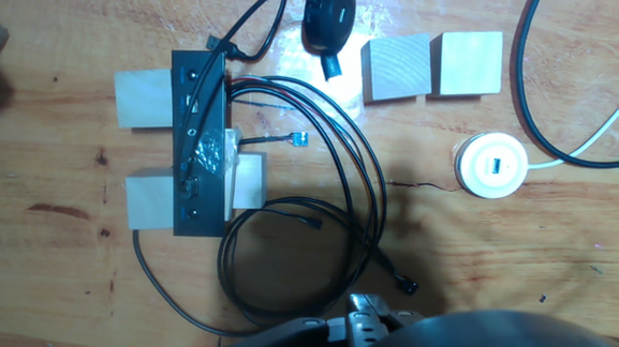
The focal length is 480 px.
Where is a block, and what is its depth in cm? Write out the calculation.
Location: (396, 57)
Endpoints: (363, 71), (429, 64)
Span in the image = √((429 - 363)² + (71 - 64)²) = 66 px
Real span ≈ 5.4 cm
Depth = focal length · real span / span in the image = 480 · 5.4 / 66 = 39.3 cm
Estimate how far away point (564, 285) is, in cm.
47.3
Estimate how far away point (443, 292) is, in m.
0.480
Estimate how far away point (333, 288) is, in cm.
48.5
